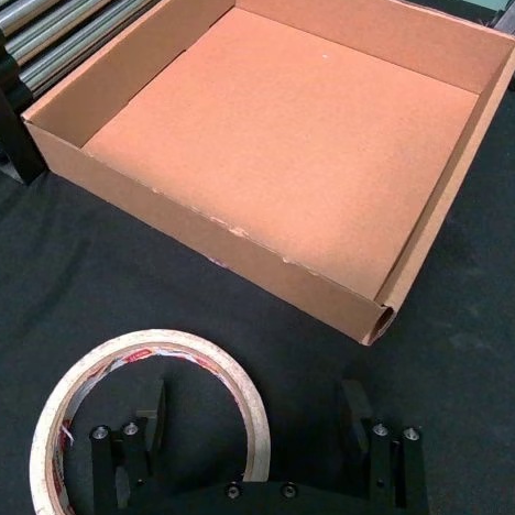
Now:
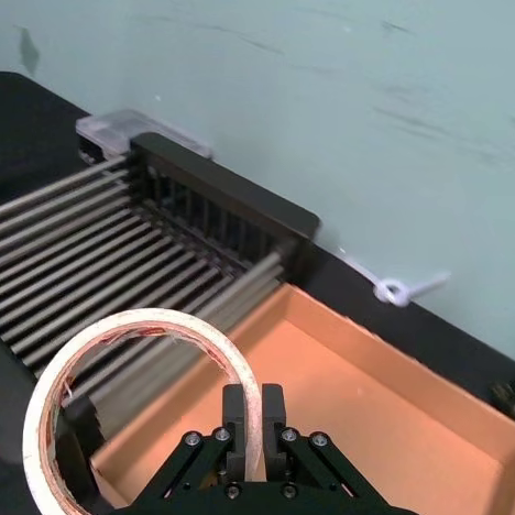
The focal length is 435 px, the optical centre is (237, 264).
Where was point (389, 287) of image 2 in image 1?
out of view
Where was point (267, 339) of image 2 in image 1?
[218, 27]
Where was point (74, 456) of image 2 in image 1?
out of view
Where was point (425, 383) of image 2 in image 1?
[395, 22]
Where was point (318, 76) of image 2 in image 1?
out of view
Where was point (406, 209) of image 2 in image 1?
out of view
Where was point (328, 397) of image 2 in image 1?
[290, 66]
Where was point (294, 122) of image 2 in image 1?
out of view
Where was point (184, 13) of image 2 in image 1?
out of view
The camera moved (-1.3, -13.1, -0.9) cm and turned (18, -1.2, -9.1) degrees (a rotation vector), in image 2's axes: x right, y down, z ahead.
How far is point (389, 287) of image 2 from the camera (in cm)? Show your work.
In image 1: out of view, so can't triangulate
Estimated depth ≈ 40.9 cm
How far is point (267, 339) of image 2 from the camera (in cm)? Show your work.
In image 1: (218, 27)
Lens distortion: small
With the camera's turn undone = (218, 27) rotated by (-18, 1.2, 9.1) degrees = (252, 183)
Parallax in y = 183 − 339 = -156 px
Pixels from centre = 183 − 264 = -81 px
Depth = (focal length × move down − pixels from centre × move ahead) ÷ parallax = (435 × (-13.1) − (-81) × (-0.9)) ÷ (-156) = (-5698.5 − 72.9) ÷ (-156) = -5771.4 ÷ (-156) = 37.0 cm
